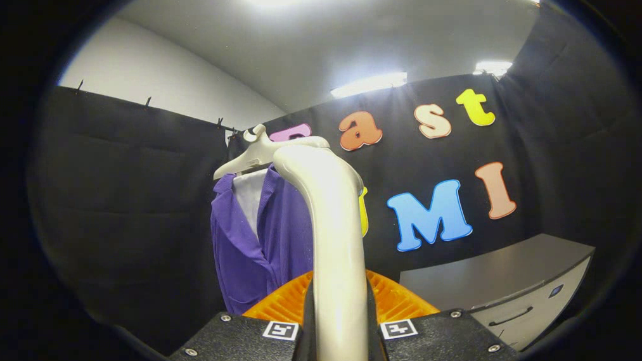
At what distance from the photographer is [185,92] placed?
1.640m

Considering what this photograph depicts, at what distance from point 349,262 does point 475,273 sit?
548mm

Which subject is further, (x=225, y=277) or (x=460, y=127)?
(x=460, y=127)

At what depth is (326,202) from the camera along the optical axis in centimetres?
13.2

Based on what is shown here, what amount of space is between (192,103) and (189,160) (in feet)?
3.835

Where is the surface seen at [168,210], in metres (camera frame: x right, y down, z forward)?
(-0.767, 0.170, 0.828)

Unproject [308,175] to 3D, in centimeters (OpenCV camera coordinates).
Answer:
(-0.9, -0.4, 14.9)

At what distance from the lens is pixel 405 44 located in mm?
1975

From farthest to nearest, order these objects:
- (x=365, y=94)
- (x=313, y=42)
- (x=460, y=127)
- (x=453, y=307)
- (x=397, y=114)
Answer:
(x=313, y=42), (x=365, y=94), (x=397, y=114), (x=460, y=127), (x=453, y=307)

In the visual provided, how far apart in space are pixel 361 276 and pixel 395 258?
2.884ft

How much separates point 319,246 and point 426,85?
1289 millimetres

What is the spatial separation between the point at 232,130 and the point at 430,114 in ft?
4.559

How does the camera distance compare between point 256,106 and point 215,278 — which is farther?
point 256,106

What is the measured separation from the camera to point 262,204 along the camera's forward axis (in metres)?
0.449

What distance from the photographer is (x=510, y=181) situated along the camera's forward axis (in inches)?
27.26

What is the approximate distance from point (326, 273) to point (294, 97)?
3.635 meters

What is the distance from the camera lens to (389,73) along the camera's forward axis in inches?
104.89

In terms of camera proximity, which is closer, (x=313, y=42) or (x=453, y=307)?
(x=453, y=307)

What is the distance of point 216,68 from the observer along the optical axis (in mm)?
2163

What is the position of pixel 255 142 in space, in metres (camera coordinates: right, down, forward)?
(-0.190, -0.123, 0.567)

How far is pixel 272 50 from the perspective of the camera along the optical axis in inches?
82.51

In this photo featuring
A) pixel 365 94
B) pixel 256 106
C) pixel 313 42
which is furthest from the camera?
pixel 256 106

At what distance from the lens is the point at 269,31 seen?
1.748 metres
